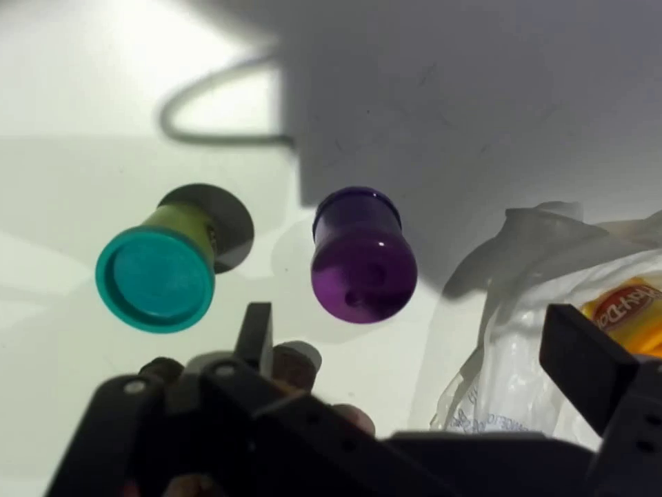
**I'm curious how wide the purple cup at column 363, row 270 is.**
Roughly 4.2cm.

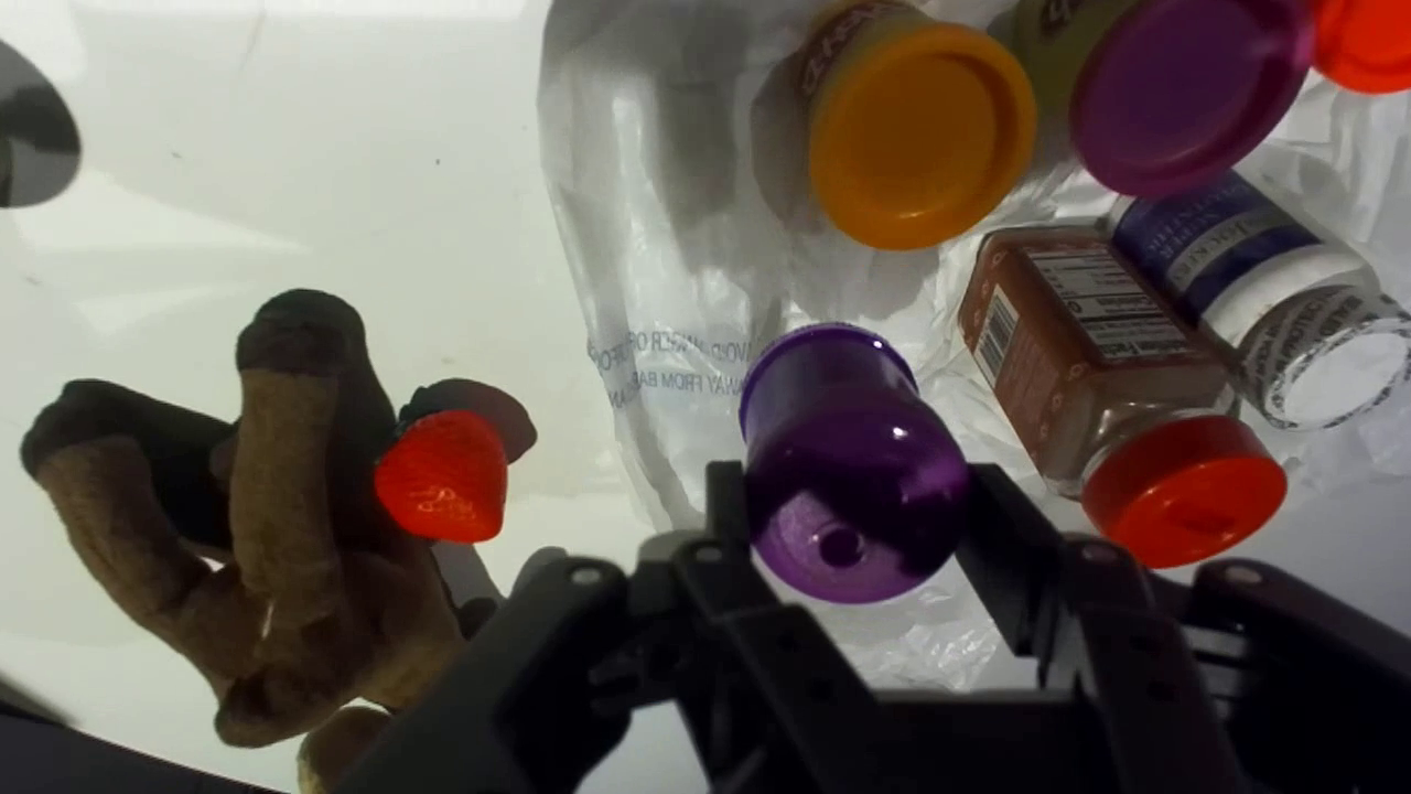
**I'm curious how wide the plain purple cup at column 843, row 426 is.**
Roughly 4.2cm.

